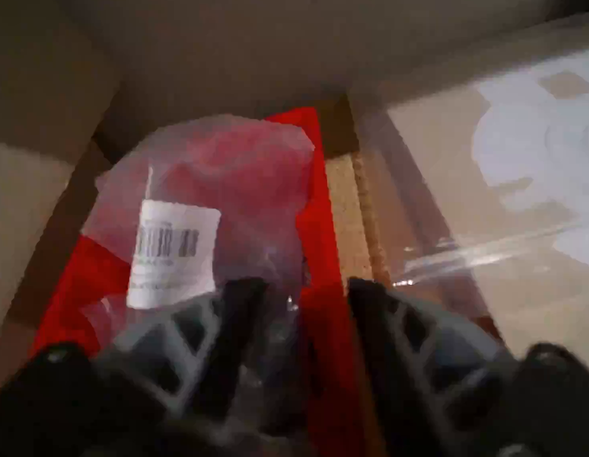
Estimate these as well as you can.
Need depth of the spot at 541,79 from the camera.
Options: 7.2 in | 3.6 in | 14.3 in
7.2 in
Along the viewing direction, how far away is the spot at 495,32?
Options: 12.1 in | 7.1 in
12.1 in
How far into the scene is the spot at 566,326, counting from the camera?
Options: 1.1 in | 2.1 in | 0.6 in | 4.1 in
4.1 in
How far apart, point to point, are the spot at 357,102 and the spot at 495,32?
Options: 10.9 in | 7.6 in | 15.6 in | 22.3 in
7.6 in
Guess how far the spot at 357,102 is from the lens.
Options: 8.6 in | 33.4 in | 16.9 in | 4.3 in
8.6 in
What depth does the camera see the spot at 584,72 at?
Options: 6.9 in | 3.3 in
6.9 in
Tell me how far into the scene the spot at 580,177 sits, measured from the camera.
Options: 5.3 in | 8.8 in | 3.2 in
5.3 in
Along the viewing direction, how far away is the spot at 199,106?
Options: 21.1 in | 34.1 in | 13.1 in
13.1 in
